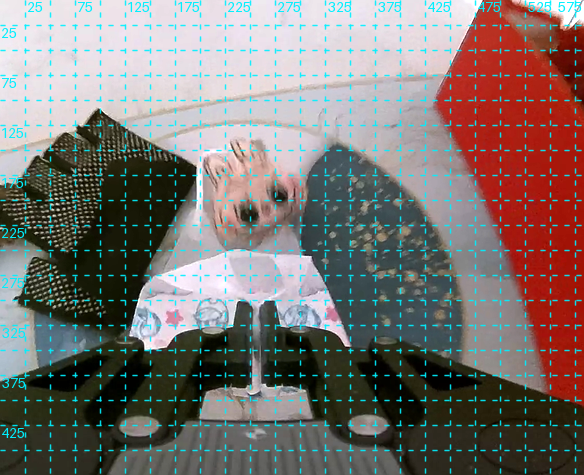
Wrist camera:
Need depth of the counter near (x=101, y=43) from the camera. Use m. 0.269 meters.
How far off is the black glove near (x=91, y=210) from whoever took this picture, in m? 0.192 meters.
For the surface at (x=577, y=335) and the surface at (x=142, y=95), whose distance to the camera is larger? The surface at (x=142, y=95).
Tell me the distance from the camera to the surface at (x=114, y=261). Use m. 0.181 meters.
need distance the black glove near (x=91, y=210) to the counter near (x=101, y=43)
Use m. 0.175 meters.
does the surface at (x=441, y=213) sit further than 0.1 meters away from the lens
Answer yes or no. Yes.
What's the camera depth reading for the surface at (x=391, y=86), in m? 0.281 meters.
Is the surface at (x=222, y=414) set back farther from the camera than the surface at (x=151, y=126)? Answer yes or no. No.
